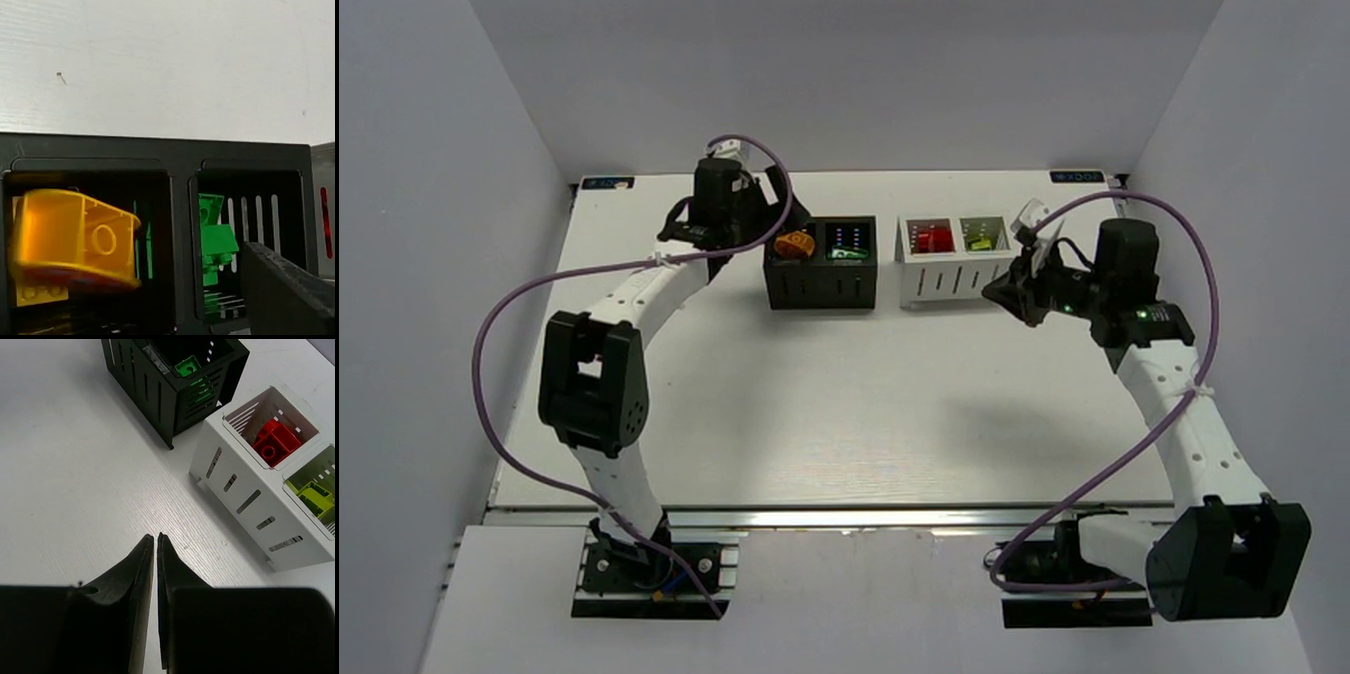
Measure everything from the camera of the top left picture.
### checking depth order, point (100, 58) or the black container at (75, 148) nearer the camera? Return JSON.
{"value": "black container at (75, 148)"}

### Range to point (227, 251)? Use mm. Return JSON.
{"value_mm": 271}

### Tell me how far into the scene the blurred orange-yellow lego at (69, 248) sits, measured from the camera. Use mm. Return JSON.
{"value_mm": 179}

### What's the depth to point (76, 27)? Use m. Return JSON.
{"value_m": 0.33}

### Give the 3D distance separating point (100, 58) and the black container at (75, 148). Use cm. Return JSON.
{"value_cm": 18}

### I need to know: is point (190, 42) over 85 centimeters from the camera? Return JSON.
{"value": false}

